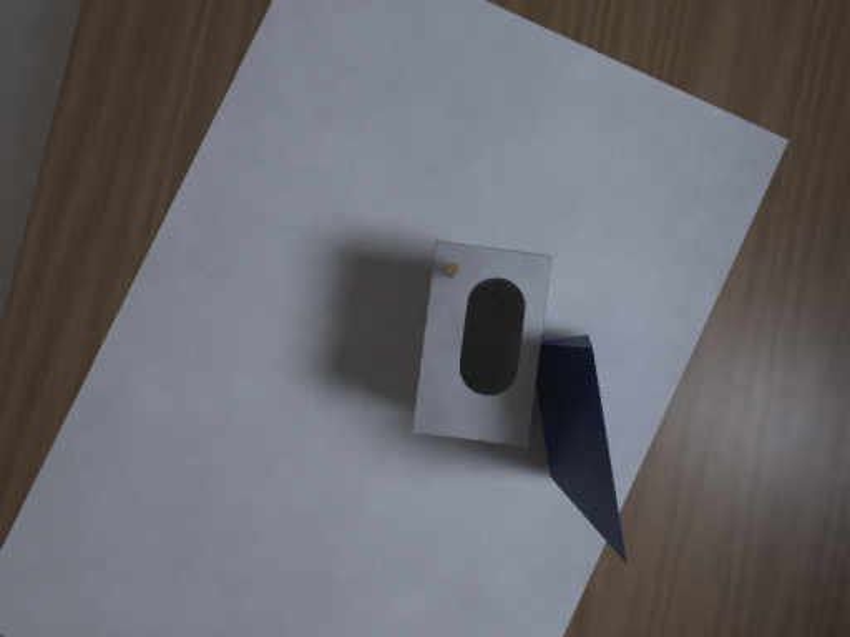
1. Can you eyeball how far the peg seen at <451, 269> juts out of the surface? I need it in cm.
0.7
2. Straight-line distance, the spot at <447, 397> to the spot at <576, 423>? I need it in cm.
6.3
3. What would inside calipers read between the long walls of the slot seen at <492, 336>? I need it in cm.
2.9
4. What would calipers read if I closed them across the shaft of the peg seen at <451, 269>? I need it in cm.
0.7
